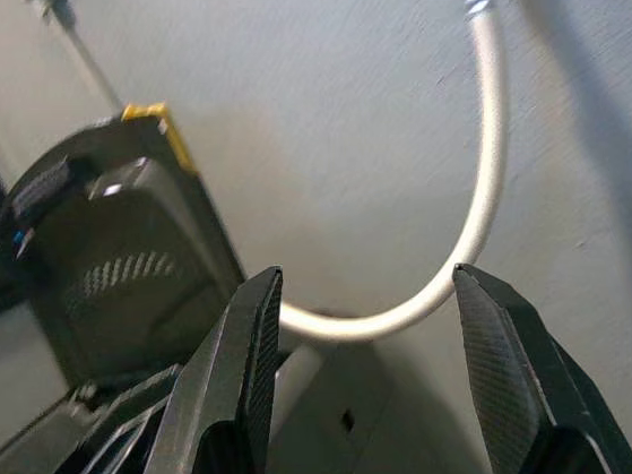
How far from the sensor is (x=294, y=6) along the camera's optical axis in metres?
0.445

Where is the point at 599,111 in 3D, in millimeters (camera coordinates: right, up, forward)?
(218, 96, 346)

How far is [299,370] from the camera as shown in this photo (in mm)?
402

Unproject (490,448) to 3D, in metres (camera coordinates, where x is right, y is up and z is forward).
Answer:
(0.032, -0.038, 0.085)

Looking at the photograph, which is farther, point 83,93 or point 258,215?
point 83,93

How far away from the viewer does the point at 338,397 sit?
41.6 centimetres

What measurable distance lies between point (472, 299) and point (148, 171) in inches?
15.23

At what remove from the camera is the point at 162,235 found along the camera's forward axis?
1.493ft

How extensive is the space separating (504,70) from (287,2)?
24.6 centimetres

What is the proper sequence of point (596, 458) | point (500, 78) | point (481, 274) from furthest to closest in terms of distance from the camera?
point (500, 78)
point (481, 274)
point (596, 458)

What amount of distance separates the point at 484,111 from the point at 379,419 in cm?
30.6

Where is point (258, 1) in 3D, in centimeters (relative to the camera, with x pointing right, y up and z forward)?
(-6.0, 24.3, 46.3)

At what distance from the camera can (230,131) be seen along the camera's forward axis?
54.4 centimetres

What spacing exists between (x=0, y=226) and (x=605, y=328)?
0.665 metres

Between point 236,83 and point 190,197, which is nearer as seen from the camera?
point 190,197

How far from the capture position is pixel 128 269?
515 mm

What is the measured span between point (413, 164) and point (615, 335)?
9.31 inches

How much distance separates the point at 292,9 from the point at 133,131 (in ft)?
0.641

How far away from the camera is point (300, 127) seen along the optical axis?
49.2 cm

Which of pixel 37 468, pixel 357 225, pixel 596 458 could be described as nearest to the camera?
pixel 596 458

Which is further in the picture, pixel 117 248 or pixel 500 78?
pixel 117 248

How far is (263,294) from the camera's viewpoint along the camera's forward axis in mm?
93

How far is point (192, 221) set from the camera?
422 millimetres
